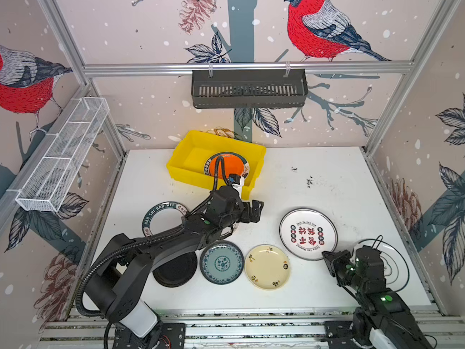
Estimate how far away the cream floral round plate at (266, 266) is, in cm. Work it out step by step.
Actual size ≈ 15.8 cm
Endpoints: (250, 283), (283, 250)
Size in pixels = √((283 − 250)² + (283 − 250)²) = 47 px
Focal length ≈ 260 px
Depth = focal length × actual size ÷ size in pixels = 260 × 15.8 ÷ 47 = 87.4 cm
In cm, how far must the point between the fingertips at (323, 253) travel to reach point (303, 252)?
6.8
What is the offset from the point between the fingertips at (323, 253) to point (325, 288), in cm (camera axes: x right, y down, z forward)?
-0.7, 10.2, -3.5
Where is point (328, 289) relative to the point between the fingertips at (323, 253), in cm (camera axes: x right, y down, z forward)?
0.0, 10.2, -4.2
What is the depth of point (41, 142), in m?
0.761
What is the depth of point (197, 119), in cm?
116.5
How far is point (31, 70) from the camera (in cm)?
75.7
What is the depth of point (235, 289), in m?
0.837
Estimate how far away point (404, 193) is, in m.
1.027
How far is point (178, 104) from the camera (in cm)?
111.0
